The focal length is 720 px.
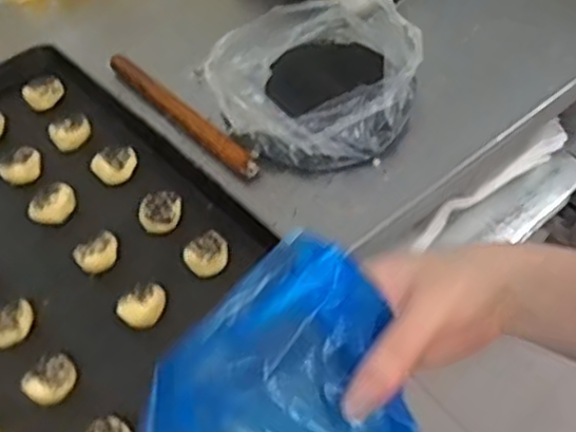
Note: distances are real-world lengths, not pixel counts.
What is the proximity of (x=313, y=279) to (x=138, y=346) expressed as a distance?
468 millimetres

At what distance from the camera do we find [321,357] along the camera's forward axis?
1.178ft

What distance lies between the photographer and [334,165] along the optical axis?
0.844 meters

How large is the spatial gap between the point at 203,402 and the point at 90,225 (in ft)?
1.720

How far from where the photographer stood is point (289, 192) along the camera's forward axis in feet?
2.735

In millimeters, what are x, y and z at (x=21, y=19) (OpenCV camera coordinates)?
(-407, -307, 1163)

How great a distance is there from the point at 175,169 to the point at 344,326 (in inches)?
21.34

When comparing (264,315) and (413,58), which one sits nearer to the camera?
(264,315)

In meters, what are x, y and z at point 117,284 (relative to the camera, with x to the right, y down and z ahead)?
(-0.175, 0.069, 0.807)

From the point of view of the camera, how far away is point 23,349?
783mm

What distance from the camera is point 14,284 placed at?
2.678 ft

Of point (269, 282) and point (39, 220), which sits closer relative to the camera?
point (269, 282)

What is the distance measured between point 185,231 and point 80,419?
0.212m

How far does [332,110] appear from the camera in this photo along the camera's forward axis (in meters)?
0.823

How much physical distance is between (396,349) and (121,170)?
0.584 meters

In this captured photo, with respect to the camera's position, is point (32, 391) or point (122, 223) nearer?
point (32, 391)

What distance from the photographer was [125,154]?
0.873 m

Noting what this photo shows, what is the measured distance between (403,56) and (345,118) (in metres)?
0.127

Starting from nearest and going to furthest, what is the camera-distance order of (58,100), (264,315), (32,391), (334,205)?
(264,315), (32,391), (334,205), (58,100)

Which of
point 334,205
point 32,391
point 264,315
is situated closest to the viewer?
point 264,315

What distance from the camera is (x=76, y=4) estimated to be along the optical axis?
1176 mm

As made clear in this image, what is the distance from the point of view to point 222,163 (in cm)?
89.4

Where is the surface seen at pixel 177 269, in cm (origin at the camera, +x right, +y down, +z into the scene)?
(-11.3, 5.5, 79.9)
